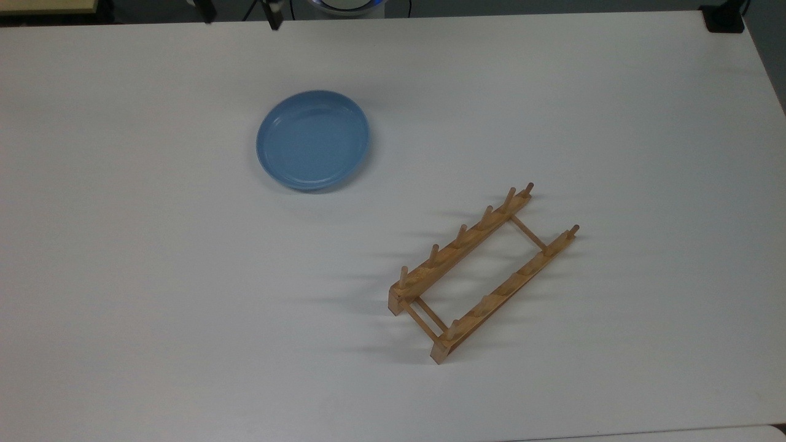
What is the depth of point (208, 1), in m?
0.663
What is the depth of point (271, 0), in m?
0.614
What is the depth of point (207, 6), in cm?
66.4
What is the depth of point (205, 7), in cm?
66.0
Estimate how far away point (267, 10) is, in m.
0.623
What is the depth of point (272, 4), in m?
0.619
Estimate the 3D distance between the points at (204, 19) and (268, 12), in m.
0.097
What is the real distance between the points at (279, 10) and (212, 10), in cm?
9.9
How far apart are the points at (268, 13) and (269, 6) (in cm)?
0.8
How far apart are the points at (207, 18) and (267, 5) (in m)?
0.096
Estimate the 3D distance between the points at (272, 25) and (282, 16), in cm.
1.6
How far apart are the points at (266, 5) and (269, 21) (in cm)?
2.0
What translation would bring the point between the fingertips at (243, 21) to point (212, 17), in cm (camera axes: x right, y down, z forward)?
-4.1, -0.9, 1.0
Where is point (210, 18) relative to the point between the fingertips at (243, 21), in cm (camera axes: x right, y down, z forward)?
-4.2, -0.6, 0.7
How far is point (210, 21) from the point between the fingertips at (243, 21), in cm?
4.3
